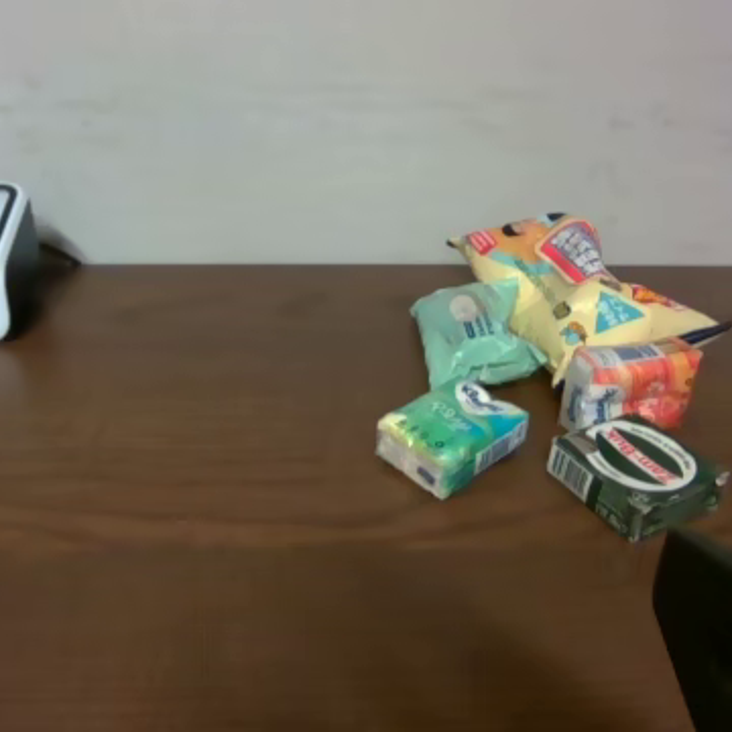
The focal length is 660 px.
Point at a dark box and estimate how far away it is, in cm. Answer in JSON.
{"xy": [639, 478], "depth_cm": 32.8}
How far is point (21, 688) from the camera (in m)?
0.26
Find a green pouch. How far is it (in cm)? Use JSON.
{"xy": [472, 324], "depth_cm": 44.3}
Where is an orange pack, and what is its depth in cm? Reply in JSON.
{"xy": [631, 383], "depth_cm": 37.0}
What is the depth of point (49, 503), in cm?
34.5
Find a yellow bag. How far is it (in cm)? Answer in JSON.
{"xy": [564, 275], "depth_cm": 47.7}
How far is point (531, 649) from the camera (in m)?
0.27
